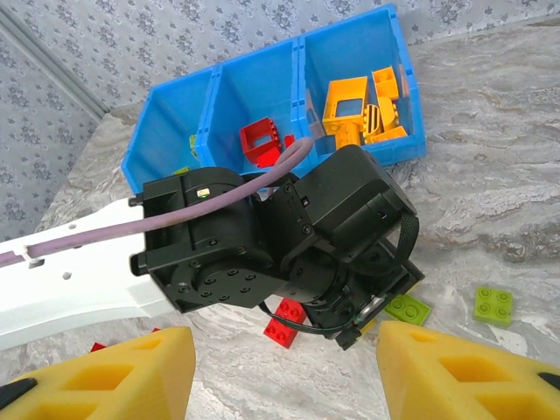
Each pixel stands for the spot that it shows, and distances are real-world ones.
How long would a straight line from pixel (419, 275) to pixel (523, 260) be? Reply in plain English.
Close to 14 centimetres.
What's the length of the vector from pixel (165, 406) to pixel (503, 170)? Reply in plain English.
Roughly 48 centimetres in a straight line.
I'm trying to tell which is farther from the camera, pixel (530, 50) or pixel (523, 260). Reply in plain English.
pixel (530, 50)
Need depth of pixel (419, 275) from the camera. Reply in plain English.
I'd say 32 centimetres.
